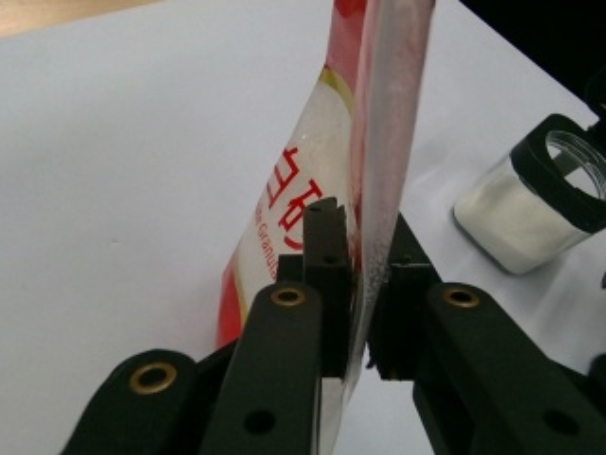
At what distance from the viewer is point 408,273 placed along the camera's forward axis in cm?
7.9

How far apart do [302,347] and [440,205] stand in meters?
0.28

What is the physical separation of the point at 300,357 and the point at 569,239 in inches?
10.25

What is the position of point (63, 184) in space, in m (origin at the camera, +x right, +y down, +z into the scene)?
(-0.132, -0.023, 0.226)

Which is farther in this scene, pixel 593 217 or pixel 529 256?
pixel 529 256

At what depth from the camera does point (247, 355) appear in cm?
6.0

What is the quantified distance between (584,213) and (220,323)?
0.711ft

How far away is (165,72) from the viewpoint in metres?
0.29

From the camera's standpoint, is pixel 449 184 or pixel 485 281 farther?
pixel 449 184

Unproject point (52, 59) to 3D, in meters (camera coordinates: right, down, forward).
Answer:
(-0.164, -0.110, 0.267)

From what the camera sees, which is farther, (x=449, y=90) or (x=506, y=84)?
(x=506, y=84)

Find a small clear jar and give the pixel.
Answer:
[534,203]

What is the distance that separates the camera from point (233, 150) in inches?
10.89

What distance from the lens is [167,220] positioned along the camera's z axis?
0.23 m

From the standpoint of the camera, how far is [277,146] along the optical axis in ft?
0.95

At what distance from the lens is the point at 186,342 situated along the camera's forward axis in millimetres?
204

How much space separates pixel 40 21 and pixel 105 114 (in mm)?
107

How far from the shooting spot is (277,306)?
0.237 ft
